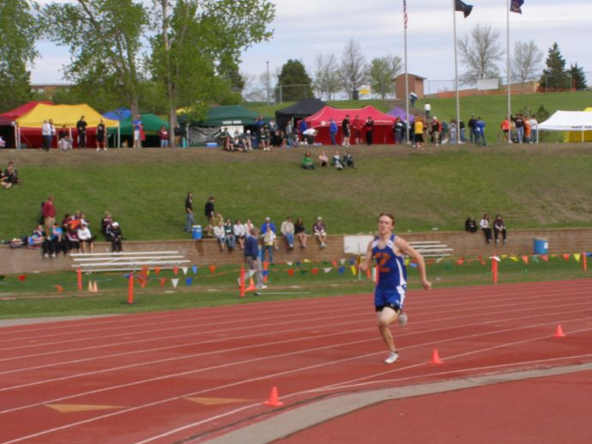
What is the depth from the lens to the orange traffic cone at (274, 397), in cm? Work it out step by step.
Edges: (274, 386), (274, 406)
Real size across the view ≈ 20.4 cm
Size in the image = 406 − 386 = 20 px
Focal length ≈ 930 px
Depth = focal length × real size ÷ size in the image = 930 × 20.4 ÷ 20 = 948.6 cm
